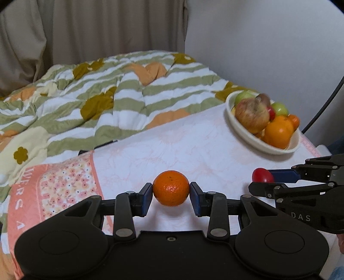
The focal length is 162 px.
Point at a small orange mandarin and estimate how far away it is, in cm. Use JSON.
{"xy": [171, 188], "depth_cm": 14.3}
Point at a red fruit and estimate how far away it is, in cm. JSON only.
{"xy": [262, 175], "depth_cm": 17.9}
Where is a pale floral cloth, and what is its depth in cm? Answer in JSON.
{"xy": [172, 146], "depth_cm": 27.5}
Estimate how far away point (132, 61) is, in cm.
89.5
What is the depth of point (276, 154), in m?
0.266
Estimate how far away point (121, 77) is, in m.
0.701
